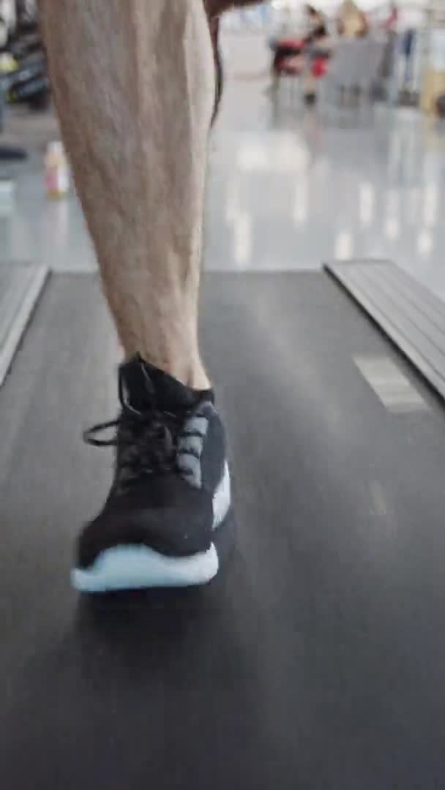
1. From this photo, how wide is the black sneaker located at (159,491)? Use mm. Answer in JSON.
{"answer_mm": 91}
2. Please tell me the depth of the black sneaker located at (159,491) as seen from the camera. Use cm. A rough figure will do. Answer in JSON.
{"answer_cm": 101}
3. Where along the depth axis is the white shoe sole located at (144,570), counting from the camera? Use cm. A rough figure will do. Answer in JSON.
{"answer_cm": 99}
